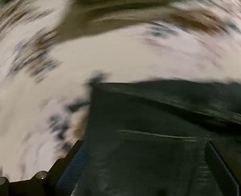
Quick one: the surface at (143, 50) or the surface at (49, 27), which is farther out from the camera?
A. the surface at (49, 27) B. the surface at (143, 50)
A.

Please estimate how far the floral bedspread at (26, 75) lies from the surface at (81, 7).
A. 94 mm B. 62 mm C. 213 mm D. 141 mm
C.

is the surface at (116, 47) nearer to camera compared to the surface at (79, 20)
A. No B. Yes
B.

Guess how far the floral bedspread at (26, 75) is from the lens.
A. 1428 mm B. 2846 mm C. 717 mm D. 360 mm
D.

